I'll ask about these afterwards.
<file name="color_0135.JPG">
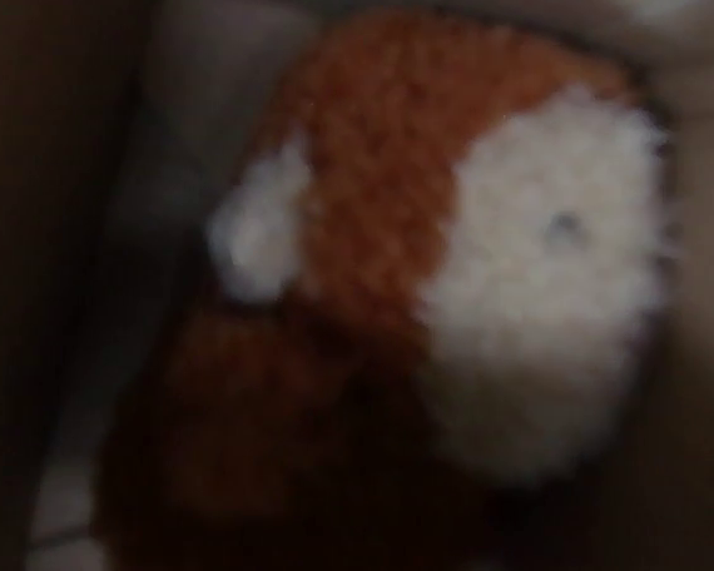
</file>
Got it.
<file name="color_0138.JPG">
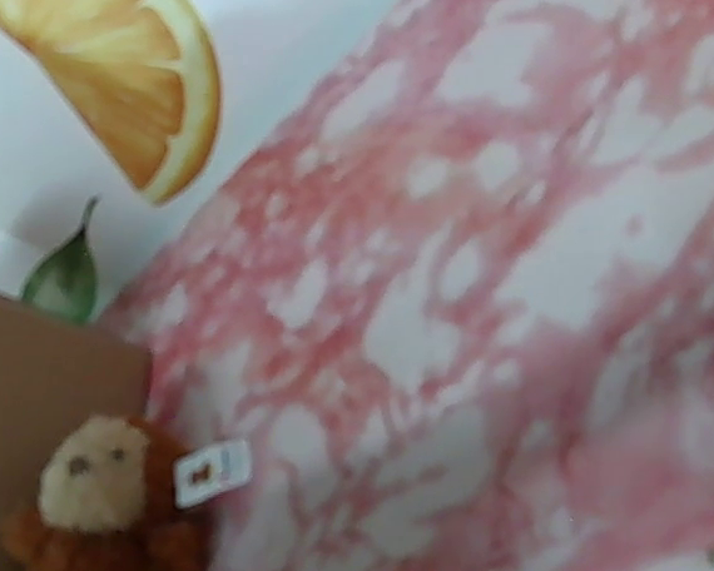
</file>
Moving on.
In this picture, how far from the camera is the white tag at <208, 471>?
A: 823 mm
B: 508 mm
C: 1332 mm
B
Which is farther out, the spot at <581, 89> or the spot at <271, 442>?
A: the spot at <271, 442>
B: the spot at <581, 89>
A
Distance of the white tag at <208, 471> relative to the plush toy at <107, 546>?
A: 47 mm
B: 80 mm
B
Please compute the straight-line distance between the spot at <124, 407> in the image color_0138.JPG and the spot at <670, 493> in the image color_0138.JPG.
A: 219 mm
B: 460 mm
B
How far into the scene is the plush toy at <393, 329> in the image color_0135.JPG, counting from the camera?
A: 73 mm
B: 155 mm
B
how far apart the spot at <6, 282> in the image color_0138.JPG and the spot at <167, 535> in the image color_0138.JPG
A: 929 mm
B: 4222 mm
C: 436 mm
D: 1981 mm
C
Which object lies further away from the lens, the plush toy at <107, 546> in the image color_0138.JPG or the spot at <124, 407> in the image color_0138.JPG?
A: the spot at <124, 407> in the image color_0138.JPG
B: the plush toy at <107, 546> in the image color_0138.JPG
A
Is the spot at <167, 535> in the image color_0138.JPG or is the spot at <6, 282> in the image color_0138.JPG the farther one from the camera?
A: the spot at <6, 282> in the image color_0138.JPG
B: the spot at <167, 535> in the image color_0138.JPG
A
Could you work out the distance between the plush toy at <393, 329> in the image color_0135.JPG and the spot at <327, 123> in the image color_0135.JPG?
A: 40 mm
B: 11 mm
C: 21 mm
A
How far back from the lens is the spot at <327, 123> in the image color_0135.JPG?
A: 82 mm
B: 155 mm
B
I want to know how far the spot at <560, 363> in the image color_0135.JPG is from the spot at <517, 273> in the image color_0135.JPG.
19 mm
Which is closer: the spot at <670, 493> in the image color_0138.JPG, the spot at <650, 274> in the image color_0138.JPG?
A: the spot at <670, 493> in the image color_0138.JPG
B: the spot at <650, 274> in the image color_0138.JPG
A
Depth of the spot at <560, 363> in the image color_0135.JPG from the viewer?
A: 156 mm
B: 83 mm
A
